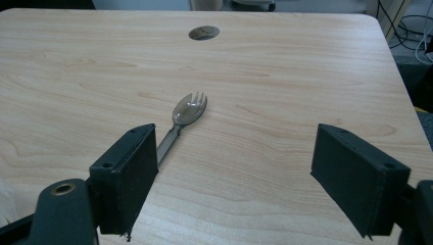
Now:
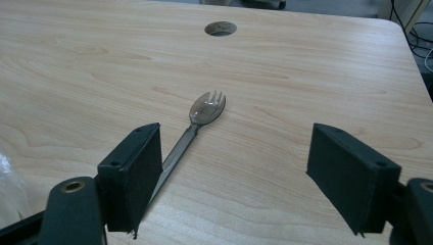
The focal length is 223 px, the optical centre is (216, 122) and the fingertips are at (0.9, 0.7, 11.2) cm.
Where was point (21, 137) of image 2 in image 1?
[11, 148]
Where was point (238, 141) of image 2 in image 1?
[219, 138]
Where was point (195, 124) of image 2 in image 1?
[178, 125]
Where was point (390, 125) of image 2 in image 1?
[366, 114]
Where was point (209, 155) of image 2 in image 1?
[192, 154]
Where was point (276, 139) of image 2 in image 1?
[256, 134]
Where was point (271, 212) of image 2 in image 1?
[250, 204]
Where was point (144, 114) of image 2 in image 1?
[129, 119]
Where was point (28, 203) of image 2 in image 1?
[15, 210]
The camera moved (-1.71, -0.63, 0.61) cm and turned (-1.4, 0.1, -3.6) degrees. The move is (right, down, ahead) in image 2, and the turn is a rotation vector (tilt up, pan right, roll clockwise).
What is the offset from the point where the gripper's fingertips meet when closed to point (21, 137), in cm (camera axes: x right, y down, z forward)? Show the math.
In image 1: (11, 148)
Lens distortion: small, but the shift is too small to rely on once the turn is undone
Estimated depth ≈ 21.3 cm
Right of the camera ≈ -18.8 cm
Down from the camera ≈ 1.5 cm
From the fingertips = (right, down, depth) − fingertips = (-18.8, 1.5, 21.3) − (0.9, 0.7, 11.2) = (-19.7, 0.8, 10.1) cm
Would closing now pinch that exact spot? no
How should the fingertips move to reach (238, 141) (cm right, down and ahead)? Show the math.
In image 1: (219, 138)
Lens distortion: small
Corrected for the turn = (219, 138) rotated by (1.4, -0.1, 3.6) degrees = (218, 133)
Parallax in x = 218 − 238 = -20 px
Pixels from centre = 218 − 216 = 2 px
Depth = (focal length × move right − pixels from centre × move ahead) / parallax = (223 × (-1.71) − 2 × 0.61) / (-20) = (-381.33 − 1.22) / (-20) = -382.55 / (-20) = 19.1 cm
Right of the camera = (x − centre x) × depth / focal length = (238 − 216) × 19.1 / 223 = 1.9 cm
Down from the camera = (y − centre y) × depth / focal length = (141 − 122) × 19.1 / 223 = 1.6 cm
From the fingertips = (right, down, depth) − fingertips = (1.9, 1.6, 19.1) − (0.9, 0.7, 11.2) = (1.0, 0.9, 7.9) cm
Would closing now pinch that exact spot? no
